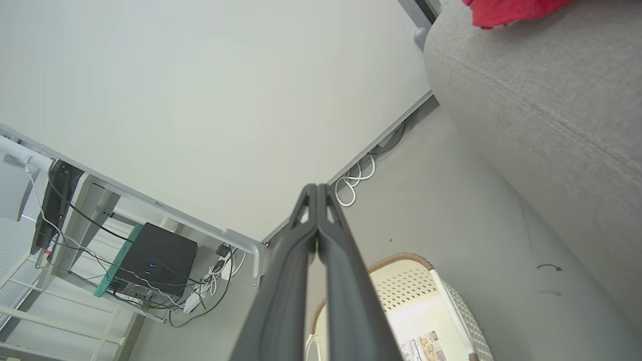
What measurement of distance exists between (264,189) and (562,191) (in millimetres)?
806

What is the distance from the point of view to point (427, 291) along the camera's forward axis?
1.553 feet

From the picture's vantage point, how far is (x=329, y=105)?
72.3cm

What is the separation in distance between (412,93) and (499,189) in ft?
1.210

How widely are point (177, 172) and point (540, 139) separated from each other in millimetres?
902

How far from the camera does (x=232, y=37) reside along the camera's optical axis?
596 mm

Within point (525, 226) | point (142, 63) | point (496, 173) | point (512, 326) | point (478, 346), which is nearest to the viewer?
point (478, 346)

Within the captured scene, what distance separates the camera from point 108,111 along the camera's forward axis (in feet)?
2.199

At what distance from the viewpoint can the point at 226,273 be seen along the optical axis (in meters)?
1.341

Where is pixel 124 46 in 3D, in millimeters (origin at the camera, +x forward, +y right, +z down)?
(580, -476, -323)

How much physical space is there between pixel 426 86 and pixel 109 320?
2892mm

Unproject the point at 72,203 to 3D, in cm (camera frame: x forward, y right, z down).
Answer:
(82.6, -86.4, 8.9)

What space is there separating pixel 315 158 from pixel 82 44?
2.219 ft

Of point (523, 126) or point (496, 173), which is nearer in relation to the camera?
point (523, 126)

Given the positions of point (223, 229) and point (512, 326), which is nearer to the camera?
point (512, 326)

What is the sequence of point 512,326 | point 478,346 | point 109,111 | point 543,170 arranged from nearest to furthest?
point 543,170 < point 478,346 < point 512,326 < point 109,111

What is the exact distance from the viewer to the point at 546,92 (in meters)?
0.186

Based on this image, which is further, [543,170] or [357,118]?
[357,118]

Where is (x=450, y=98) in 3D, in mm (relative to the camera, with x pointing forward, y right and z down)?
(347, 188, -114)

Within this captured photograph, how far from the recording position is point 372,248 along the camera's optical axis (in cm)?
68.8

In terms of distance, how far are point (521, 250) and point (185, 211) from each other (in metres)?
1.001

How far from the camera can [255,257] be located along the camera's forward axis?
102.3 centimetres

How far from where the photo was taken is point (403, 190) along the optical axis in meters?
0.709
